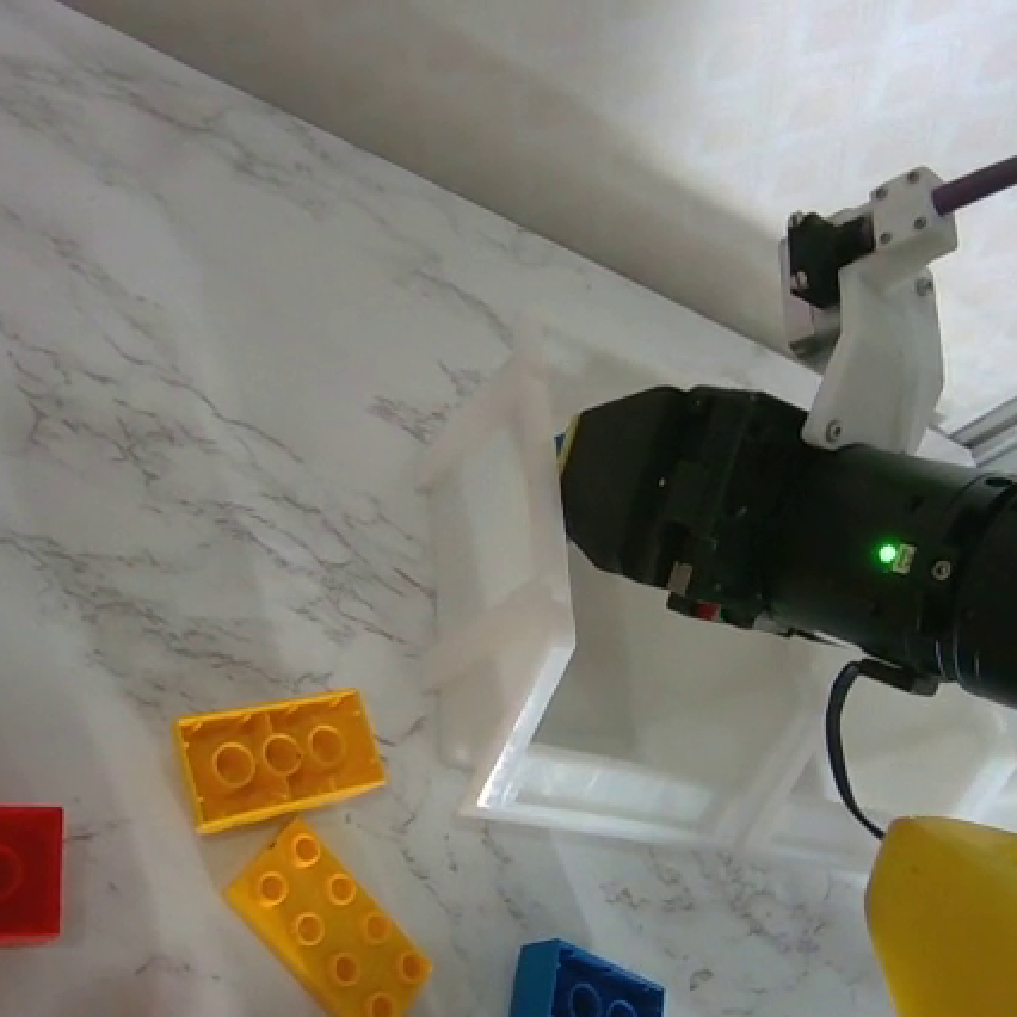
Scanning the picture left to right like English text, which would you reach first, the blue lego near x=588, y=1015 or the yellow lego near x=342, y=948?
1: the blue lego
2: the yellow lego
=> 2
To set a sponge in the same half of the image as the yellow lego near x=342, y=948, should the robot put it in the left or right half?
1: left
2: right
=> 1
